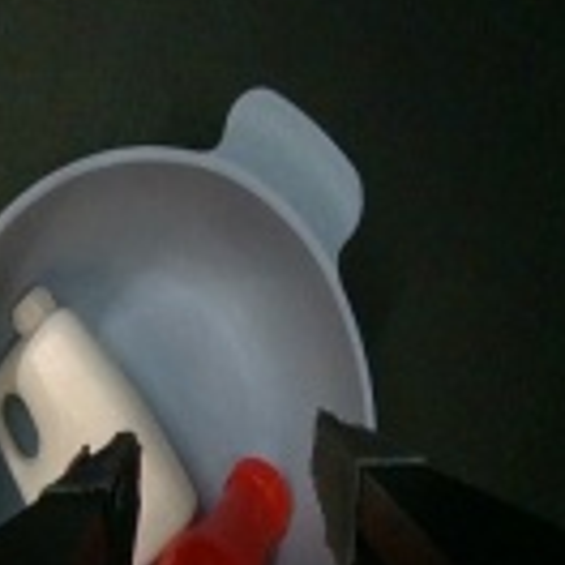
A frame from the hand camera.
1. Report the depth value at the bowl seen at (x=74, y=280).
187 millimetres from the camera.
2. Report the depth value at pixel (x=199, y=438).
202 millimetres from the camera.
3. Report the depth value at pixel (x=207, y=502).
201 millimetres from the camera.
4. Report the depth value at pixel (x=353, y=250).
215 millimetres from the camera.
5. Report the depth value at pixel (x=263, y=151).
165 millimetres from the camera.
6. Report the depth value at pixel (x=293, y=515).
195 millimetres from the camera.
